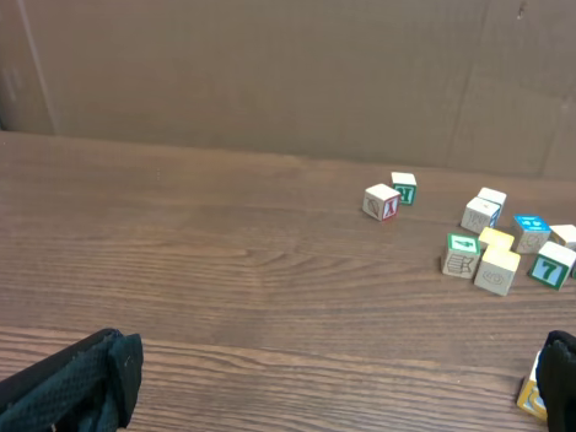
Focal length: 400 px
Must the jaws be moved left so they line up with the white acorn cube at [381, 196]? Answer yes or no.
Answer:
No
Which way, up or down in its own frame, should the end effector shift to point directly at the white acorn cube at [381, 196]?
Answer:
Down
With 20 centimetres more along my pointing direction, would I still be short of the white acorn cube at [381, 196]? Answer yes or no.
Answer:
Yes
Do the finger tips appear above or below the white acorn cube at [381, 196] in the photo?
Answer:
Below
